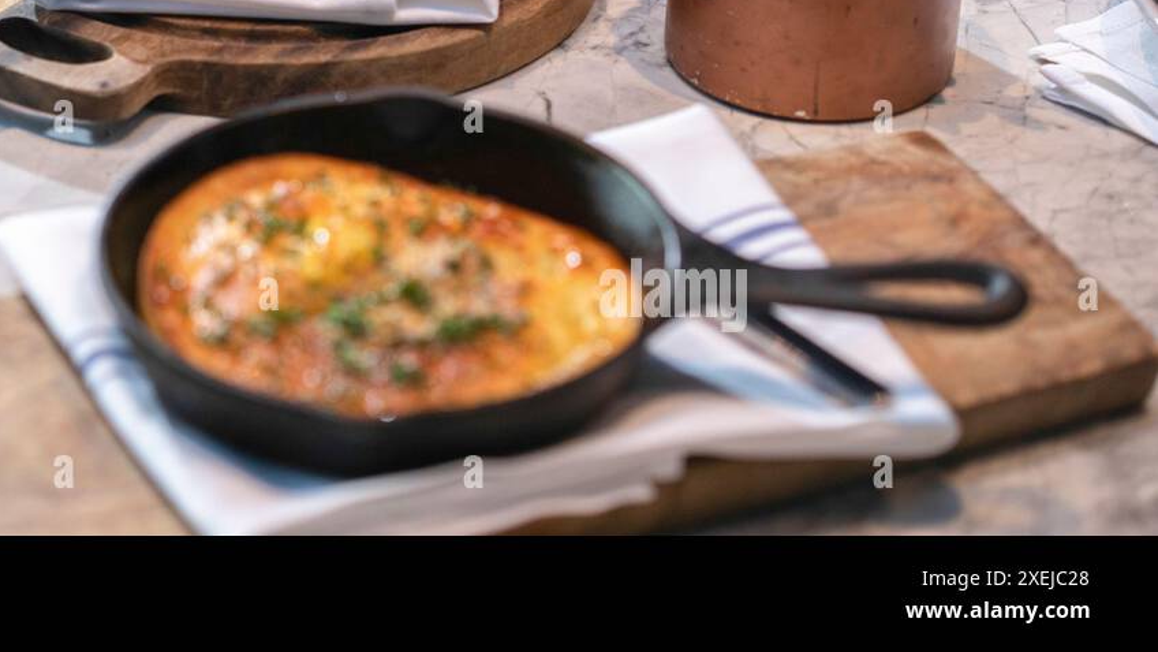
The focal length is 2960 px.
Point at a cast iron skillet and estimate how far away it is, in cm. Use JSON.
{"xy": [503, 177], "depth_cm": 80.9}
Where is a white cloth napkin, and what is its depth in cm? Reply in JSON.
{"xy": [576, 468], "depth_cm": 74.3}
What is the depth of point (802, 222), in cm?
84.1
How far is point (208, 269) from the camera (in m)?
0.768
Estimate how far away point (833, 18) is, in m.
0.909
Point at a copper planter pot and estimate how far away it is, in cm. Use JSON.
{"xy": [810, 17], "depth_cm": 90.9}
